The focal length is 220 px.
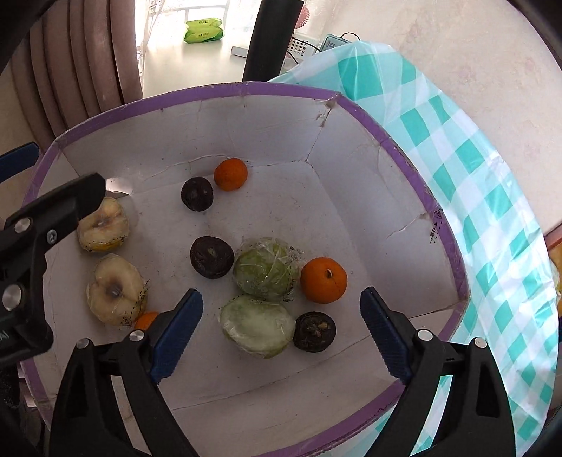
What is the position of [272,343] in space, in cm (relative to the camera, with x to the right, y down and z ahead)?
(-0.7, 8.4, 15.1)

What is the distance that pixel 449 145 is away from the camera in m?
0.309

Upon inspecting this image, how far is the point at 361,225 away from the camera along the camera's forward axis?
9.46 inches

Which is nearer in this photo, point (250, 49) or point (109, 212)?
point (109, 212)

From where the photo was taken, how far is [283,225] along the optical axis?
0.808 feet

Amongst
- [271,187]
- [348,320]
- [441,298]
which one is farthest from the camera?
[271,187]

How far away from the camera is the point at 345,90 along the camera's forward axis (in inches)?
8.71

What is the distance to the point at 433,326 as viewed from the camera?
0.436 feet

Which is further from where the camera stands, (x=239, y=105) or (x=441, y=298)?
(x=239, y=105)

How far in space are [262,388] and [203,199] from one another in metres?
0.199

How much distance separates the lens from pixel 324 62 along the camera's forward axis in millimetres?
187

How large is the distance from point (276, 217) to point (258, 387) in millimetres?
184

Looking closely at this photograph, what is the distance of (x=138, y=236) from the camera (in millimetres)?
201

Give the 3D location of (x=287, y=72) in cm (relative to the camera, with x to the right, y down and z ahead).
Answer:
(0.6, -18.2, 19.5)

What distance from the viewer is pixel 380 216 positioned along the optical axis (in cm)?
21.4

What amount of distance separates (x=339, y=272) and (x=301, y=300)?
4.9 cm

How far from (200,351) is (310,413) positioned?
0.382 ft
